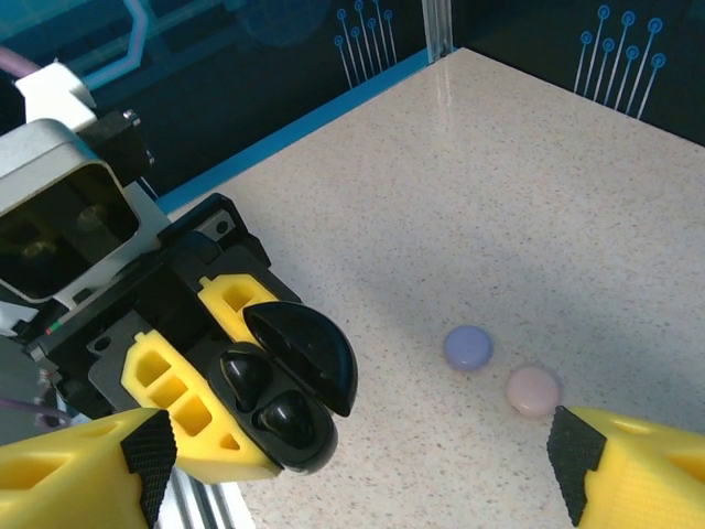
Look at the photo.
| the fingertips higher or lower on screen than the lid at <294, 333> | lower |
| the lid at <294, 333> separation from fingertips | 1.7 in |
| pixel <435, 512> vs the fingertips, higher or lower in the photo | lower |
